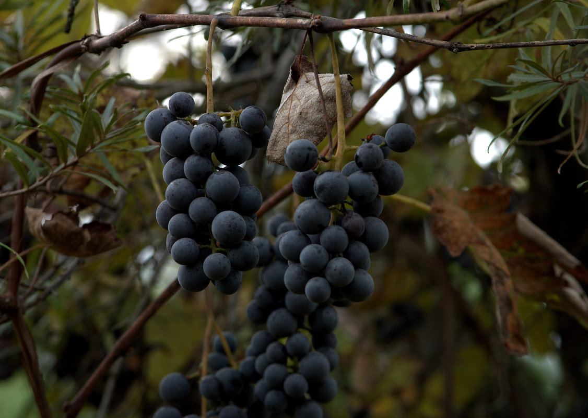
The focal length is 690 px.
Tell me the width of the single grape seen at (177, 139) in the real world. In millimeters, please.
13 millimeters.
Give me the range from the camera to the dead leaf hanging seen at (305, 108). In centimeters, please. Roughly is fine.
27 centimeters.
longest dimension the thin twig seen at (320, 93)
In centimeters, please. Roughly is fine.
5 centimeters.
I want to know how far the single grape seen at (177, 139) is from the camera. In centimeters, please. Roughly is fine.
25 centimeters.
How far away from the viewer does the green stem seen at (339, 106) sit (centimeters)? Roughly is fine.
26 centimeters.
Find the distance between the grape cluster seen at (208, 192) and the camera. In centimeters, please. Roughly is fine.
25 centimeters.
